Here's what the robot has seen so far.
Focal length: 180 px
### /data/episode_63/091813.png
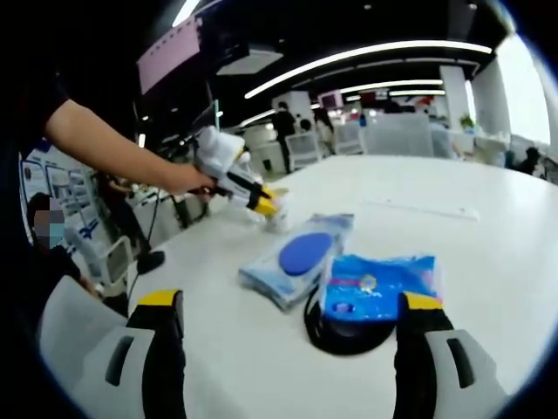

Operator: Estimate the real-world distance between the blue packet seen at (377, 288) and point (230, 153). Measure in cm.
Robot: 28.1 centimetres
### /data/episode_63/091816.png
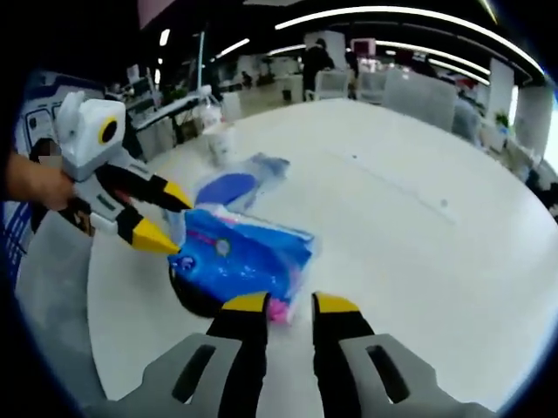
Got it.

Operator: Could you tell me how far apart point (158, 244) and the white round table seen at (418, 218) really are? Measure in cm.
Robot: 31.4 centimetres
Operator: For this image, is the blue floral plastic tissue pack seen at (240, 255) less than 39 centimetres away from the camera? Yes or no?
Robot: yes
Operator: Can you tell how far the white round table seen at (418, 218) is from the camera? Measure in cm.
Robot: 21.6 centimetres
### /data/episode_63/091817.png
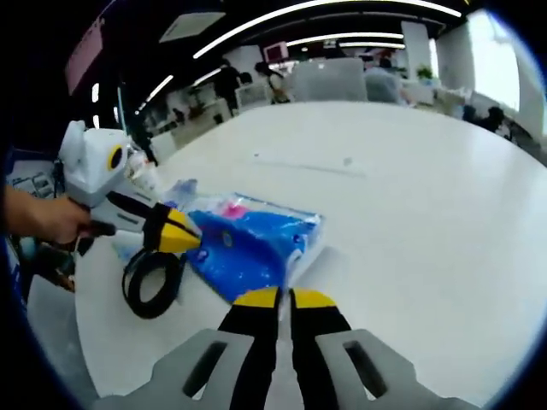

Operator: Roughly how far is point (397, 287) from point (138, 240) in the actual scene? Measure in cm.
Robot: 24.6 centimetres
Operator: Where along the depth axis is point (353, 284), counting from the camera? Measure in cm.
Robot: 14.5 centimetres
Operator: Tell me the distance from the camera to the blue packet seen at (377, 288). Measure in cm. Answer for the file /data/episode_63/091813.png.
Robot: 17.0 centimetres
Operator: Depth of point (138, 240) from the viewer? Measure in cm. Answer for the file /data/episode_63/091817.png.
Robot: 13.2 centimetres
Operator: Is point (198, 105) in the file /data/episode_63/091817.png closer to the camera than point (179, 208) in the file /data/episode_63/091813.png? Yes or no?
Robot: no
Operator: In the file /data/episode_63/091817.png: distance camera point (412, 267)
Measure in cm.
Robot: 13.6 centimetres
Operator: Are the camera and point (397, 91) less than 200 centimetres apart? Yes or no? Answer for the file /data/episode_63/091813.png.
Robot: no
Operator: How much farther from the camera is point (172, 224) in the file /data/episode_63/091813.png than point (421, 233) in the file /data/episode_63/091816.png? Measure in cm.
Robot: 136.1 centimetres
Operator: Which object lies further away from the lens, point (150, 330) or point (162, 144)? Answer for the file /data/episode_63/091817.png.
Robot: point (162, 144)
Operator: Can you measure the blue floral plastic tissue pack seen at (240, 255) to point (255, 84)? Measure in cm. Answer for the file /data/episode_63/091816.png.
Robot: 571.2 centimetres
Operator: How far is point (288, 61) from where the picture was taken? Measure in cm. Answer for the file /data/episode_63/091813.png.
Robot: 332.9 centimetres
